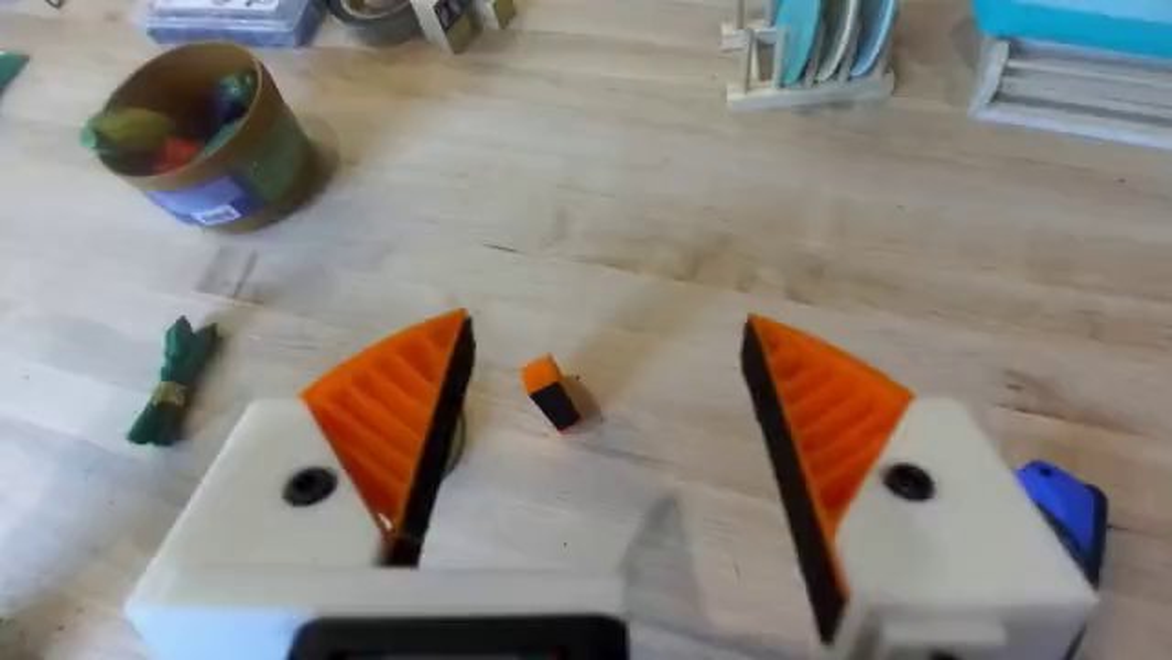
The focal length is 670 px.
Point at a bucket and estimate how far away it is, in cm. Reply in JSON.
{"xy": [242, 186], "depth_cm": 51.8}
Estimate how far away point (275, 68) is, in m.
0.66
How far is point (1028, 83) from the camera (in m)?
0.47
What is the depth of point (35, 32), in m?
0.76
